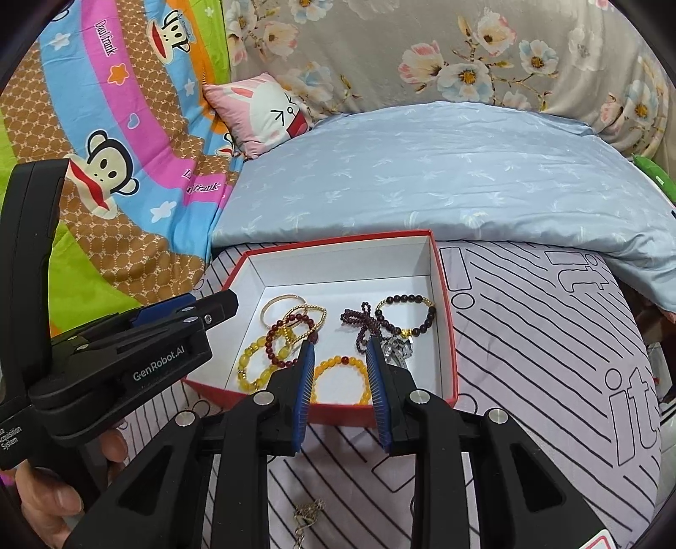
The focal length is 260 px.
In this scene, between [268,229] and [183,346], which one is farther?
[268,229]

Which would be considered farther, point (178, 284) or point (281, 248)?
point (178, 284)

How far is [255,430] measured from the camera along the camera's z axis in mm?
63

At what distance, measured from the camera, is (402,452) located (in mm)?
65

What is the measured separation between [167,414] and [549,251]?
1.753 ft

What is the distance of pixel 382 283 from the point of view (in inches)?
12.19

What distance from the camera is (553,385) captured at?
6.47 inches

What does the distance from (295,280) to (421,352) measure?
184 mm

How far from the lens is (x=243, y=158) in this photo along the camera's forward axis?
30.06 inches

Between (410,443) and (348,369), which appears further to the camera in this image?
(348,369)

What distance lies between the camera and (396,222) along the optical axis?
337 millimetres

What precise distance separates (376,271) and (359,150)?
421mm

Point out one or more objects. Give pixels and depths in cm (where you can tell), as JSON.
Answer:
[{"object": "watch", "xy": [397, 349], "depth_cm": 23.9}, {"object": "orange bead bracelet", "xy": [339, 378]}, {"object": "dark red bead bracelet", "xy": [291, 342]}, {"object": "yellow bead bracelet", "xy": [254, 367]}]

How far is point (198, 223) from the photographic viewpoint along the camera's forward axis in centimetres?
45.8

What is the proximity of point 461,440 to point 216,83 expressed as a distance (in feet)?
3.594

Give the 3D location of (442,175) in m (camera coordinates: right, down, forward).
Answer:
(0.183, -0.193, 0.409)

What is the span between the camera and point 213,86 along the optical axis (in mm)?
627

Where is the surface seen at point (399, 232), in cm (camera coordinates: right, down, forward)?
(6.3, -5.4, 26.8)
